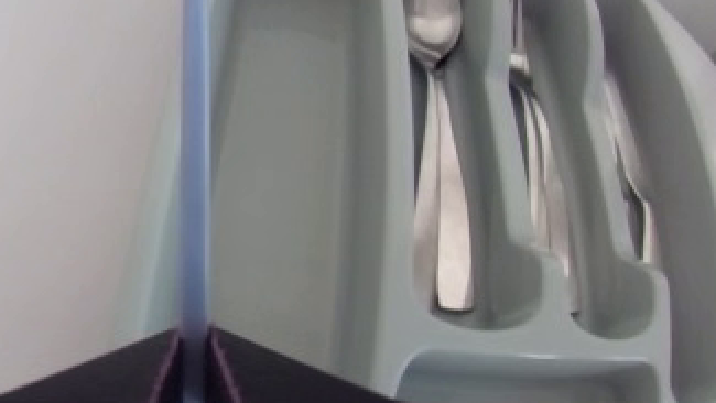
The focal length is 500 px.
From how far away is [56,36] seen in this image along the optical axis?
0.781 feet

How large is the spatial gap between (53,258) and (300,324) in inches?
4.31

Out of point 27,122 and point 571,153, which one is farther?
point 571,153

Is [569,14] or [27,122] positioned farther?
[569,14]

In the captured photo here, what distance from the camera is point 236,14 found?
0.262 m

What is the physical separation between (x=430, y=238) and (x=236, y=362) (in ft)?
0.528

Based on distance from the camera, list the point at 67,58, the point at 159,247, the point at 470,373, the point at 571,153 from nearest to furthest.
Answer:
the point at 159,247, the point at 470,373, the point at 67,58, the point at 571,153

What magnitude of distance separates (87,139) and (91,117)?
1.4cm

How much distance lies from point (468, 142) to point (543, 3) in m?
0.120

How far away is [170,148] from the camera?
0.164 meters

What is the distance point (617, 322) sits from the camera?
7.80 inches

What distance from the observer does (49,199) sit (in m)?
0.195

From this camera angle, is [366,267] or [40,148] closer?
[366,267]

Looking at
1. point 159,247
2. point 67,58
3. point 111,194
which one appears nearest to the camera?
point 159,247

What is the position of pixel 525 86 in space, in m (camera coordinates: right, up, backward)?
(0.102, 0.065, -0.280)

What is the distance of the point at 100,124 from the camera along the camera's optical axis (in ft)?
0.717

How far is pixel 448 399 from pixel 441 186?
0.098 meters

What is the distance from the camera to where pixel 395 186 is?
178 millimetres

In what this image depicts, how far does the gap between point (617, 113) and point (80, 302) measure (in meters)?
0.324

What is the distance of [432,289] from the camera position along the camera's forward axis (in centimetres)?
21.7

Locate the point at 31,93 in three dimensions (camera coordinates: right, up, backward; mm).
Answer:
(-167, 59, -217)

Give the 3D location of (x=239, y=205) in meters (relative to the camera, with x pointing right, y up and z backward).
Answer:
(-0.051, -0.002, -0.213)

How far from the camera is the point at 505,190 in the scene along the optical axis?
8.76 inches
